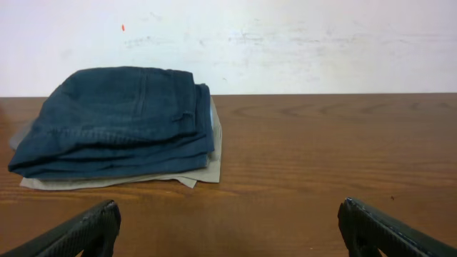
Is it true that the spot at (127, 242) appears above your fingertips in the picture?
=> no
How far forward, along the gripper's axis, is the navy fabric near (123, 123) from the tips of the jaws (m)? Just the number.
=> 0.216
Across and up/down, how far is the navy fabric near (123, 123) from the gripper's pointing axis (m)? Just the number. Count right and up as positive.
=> (-0.146, -0.061)
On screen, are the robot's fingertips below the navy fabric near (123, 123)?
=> yes
